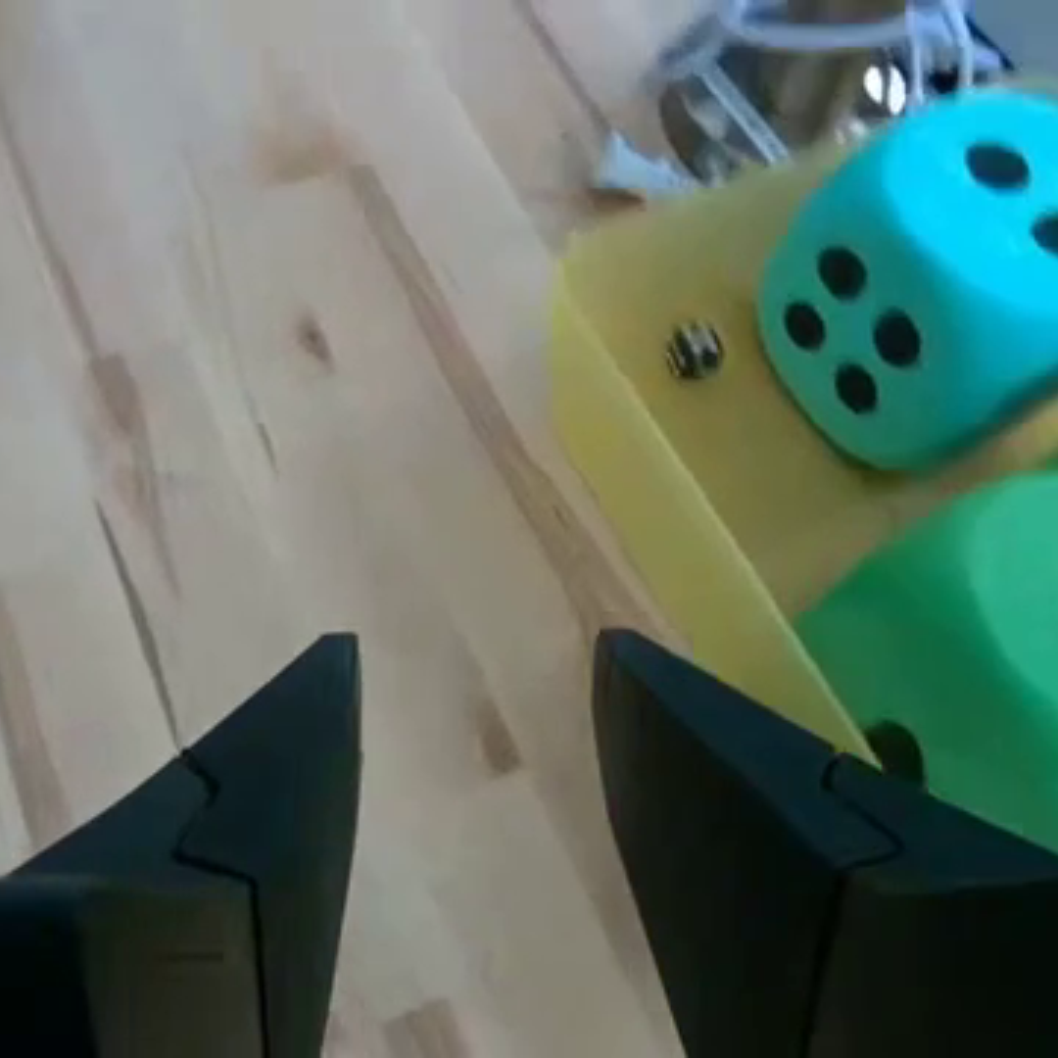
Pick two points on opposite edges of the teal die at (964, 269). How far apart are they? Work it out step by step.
Physical size: about 8.0 cm
Endpoints: (879, 137), (1044, 391)
Apparent size = sqrt((1044 - 879)^2 + (391 - 137)^2) = 303 px
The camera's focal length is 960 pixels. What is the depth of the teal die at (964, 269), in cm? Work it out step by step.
Distance from the camera = focal length * physical size / apparent size = 960 * 8.0 / 303 = 25.3 cm
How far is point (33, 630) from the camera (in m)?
0.28
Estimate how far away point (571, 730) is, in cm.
27.4
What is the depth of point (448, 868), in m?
0.26
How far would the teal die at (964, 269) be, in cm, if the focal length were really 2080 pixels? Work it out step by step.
Distance from the camera = focal length * physical size / apparent size = 2080 * 8.0 / 303 = 54.9 cm
